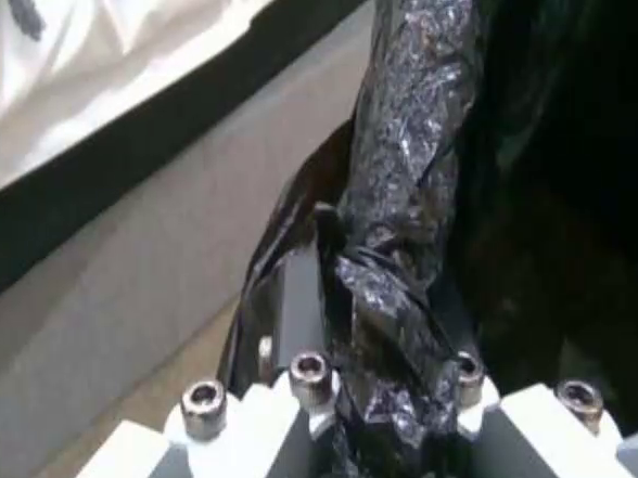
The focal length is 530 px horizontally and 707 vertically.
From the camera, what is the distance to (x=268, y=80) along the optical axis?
634 mm

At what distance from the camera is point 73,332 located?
49.7 cm

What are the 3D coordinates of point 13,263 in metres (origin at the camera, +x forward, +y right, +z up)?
(0.402, -0.234, -0.014)

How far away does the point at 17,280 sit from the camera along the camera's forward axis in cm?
41.1

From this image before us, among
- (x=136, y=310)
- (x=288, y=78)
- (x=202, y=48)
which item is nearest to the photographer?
(x=202, y=48)

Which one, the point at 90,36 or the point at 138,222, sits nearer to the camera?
the point at 90,36

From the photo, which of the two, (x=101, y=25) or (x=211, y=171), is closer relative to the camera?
(x=101, y=25)

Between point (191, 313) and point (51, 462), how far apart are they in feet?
0.59

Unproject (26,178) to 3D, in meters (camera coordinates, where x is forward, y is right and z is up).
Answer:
(0.379, -0.211, 0.033)

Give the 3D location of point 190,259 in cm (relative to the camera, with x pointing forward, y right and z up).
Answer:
(58.8, -14.2, -1.7)

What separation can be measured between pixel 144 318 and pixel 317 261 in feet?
1.57

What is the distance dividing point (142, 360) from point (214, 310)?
100 millimetres

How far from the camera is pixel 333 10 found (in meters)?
0.74

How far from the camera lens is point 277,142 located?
66.1 cm

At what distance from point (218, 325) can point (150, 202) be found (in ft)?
0.54

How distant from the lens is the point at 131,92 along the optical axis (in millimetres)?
409

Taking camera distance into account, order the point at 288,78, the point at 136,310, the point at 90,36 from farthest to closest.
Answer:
the point at 288,78 → the point at 136,310 → the point at 90,36

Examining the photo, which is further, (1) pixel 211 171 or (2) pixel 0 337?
(1) pixel 211 171

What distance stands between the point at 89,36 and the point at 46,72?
0.107 feet

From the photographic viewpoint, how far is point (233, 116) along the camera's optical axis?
59.1 centimetres

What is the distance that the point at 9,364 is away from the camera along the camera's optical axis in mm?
458

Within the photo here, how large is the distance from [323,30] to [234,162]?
0.21m

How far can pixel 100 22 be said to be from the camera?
0.34 metres
